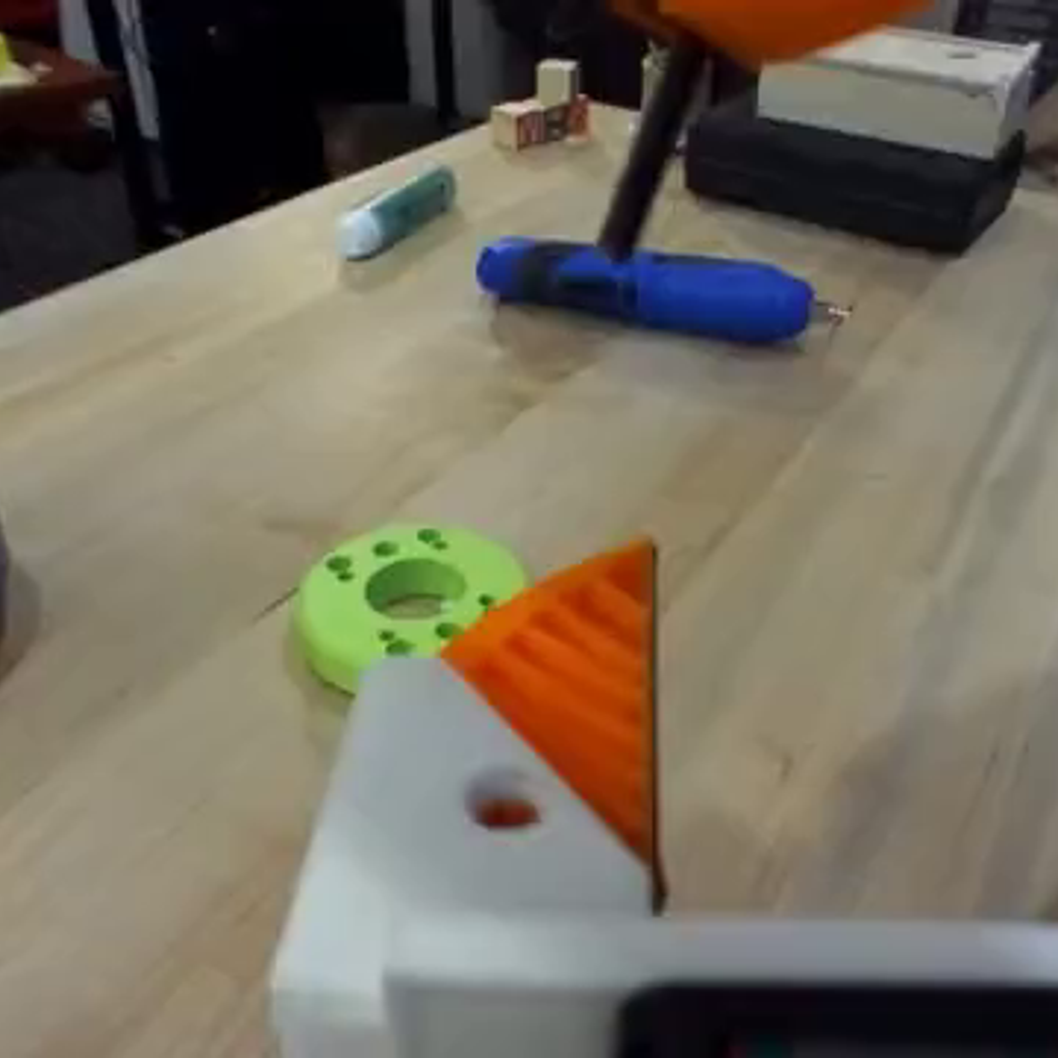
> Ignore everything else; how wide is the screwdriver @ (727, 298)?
43 millimeters wide.
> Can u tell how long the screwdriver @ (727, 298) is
About 233 millimeters, I think.
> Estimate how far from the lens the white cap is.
Maybe 702 millimeters.
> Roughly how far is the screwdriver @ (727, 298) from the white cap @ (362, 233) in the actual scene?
I'd say 255 millimeters.
